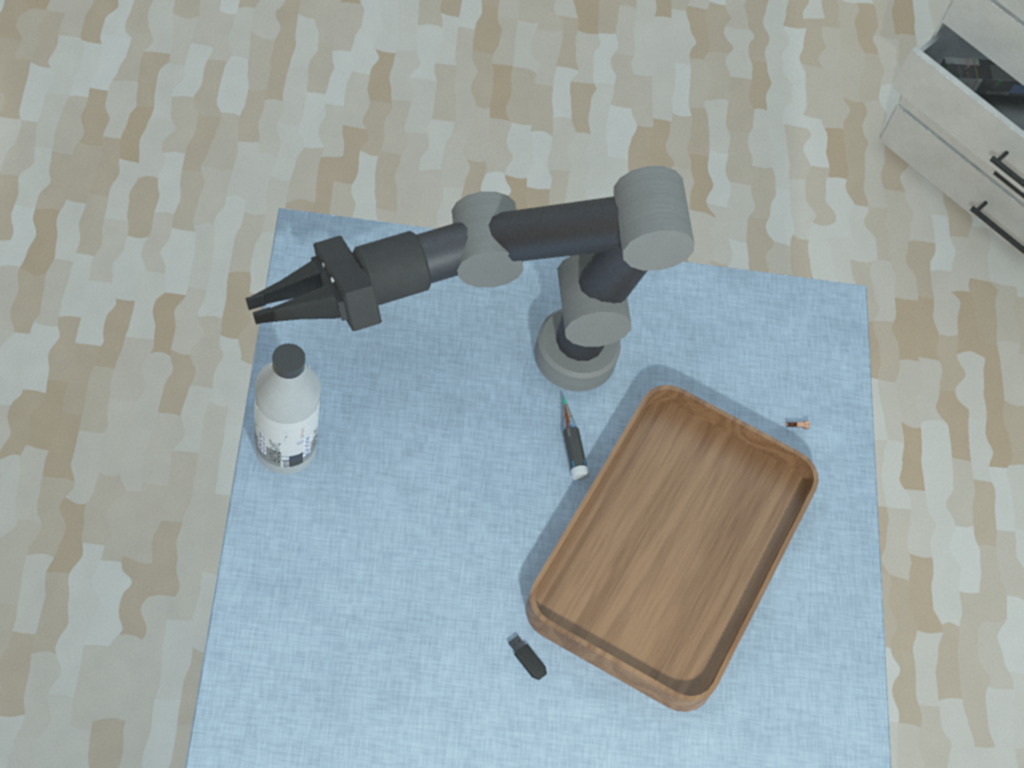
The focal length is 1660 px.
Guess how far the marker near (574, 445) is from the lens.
about 1.67 m
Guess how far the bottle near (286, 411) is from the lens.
about 1.52 m
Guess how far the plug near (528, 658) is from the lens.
about 1.56 m
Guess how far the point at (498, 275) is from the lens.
about 1.65 m
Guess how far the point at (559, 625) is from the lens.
about 1.59 m
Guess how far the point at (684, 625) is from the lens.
about 1.60 m
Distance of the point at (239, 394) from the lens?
about 2.57 m
